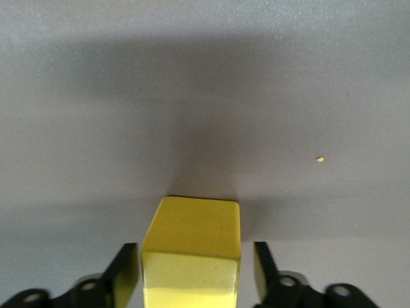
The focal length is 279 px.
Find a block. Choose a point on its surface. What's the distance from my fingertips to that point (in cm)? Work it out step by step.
Where the fingertips would meet: pixel (195, 253), depth: about 16.4 cm
Block: pixel (190, 266), depth: about 13.6 cm
Ahead = object depth - fingertip depth = 13.6 - 16.4 = -2.8 cm
Right of the fingertips: about 0.0 cm
Down from the fingertips: about -0.4 cm
Distance = sqrt(ahead^2 + right^2 + down^2) = sqrt((-2.8)^2 + 0.0^2 + (-0.4)^2) = 2.8 cm
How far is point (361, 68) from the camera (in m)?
0.139
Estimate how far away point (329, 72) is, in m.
0.141
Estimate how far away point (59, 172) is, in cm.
17.6
